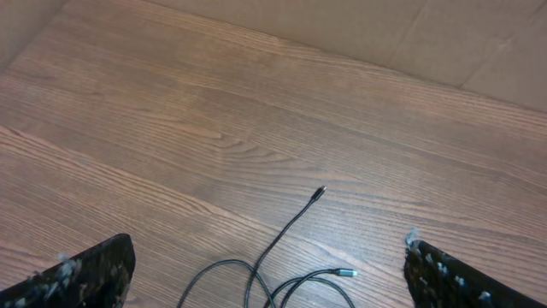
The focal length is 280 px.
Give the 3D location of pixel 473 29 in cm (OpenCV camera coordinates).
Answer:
(31.8, -20.0, 44.1)

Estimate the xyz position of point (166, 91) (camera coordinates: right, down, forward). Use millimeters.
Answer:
(-211, -123, 540)

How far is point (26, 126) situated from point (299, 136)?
0.506 metres

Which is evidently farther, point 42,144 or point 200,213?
point 42,144

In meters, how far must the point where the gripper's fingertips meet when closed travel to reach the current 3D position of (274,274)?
0.351

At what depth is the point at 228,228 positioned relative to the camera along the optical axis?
440 millimetres

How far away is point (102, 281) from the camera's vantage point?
0.078 m

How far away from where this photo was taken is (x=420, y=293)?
88 millimetres

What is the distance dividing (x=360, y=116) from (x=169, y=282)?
424 mm

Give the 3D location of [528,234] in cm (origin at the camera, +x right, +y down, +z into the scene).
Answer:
(40.5, 12.8, 43.8)

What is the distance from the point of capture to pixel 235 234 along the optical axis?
0.436 meters

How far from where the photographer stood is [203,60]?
1.872 ft

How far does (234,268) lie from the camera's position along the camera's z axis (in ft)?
1.370

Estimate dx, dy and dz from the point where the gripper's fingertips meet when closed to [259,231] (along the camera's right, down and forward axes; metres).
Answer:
(-0.023, 0.088, 0.343)

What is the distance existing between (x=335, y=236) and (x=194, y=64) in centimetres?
42.6

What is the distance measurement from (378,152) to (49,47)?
70.2 cm

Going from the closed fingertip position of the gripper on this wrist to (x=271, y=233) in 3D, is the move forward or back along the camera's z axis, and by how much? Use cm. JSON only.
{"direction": "forward", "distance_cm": 34.2}

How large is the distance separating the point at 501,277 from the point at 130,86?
2.341 ft

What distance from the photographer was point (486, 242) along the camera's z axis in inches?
17.05

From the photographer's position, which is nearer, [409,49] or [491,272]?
[491,272]

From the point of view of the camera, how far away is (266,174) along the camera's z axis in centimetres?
47.5

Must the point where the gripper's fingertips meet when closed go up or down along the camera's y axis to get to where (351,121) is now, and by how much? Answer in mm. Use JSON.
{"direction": "up", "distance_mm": 96}

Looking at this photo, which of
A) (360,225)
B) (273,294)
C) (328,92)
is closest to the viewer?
(273,294)

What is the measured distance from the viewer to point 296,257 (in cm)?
42.4

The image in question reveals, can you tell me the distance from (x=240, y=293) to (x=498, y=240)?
41.0 cm

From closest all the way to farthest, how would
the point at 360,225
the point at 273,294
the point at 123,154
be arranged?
1. the point at 273,294
2. the point at 360,225
3. the point at 123,154
